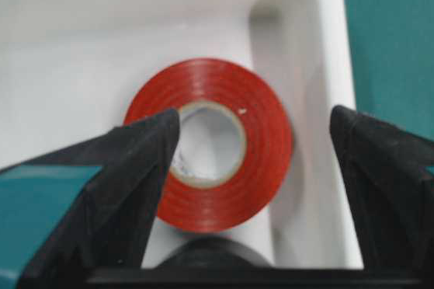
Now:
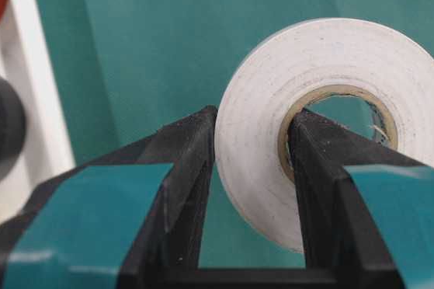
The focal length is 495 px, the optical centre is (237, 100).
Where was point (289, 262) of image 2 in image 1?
out of view
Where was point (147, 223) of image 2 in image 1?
on the gripper
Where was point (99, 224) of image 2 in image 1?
on the gripper
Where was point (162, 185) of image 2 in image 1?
on the gripper
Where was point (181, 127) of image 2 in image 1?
on the gripper
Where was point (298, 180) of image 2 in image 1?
on the gripper
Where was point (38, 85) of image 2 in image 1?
out of view
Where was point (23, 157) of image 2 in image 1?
out of view
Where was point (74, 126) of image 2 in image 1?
out of view
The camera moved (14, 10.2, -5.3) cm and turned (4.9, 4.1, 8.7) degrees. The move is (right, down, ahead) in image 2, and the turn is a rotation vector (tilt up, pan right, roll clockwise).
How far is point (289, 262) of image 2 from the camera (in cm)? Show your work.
In image 1: out of view, so can't triangulate
Estimated depth ≈ 25.0 cm
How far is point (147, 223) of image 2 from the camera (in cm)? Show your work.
In image 1: it moves with the camera, so can't triangulate
Estimated depth ≈ 8.4 cm
